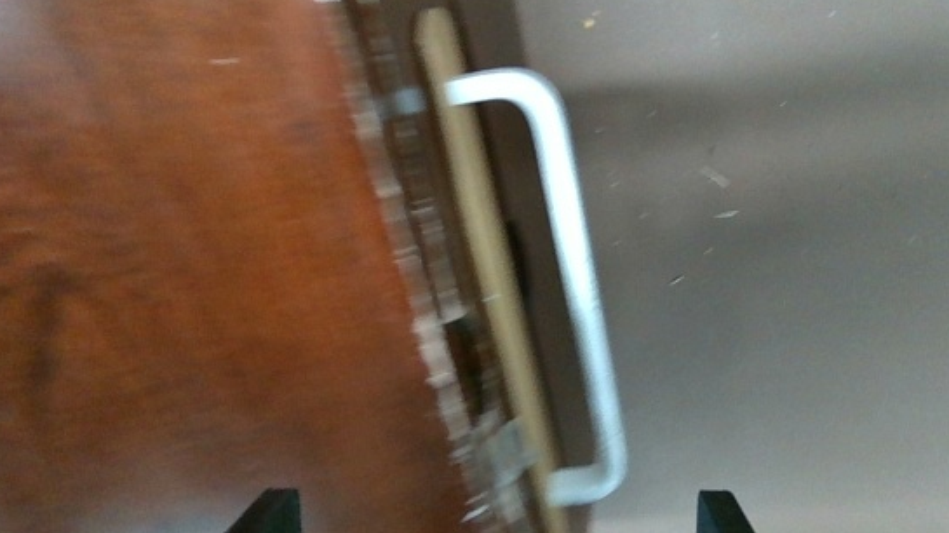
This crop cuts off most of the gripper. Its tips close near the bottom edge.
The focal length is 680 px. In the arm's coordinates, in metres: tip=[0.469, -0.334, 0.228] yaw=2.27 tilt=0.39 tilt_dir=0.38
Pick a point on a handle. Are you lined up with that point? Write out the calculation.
Handle: at (577, 485)
Spot straight below the gripper: (575, 189)
Error right in the picture ≈ 0.014 m
Error up in the picture ≈ -0.061 m
Picture right, in the arm's axes = (cos(yaw), sin(yaw)) = (cos(2.27), sin(2.27)) = (-0.644, 0.765)
Picture up, in the arm's axes = (-sin(yaw), cos(yaw)) = (-0.765, -0.644)
Move = error right · picture right + error up · picture up = 0.014 · (-0.644, 0.765) + (-0.061) · (-0.765, -0.644) = (0.038, 0.050) m
Target = tip + move = (0.469, -0.334) + (0.038, 0.050) = (0.507, -0.284) m
Length of the move = √(0.038² + 0.050²) = 0.063 m
Lined up (within 0.02 m)? 0.063 ≥ 0.02, so no
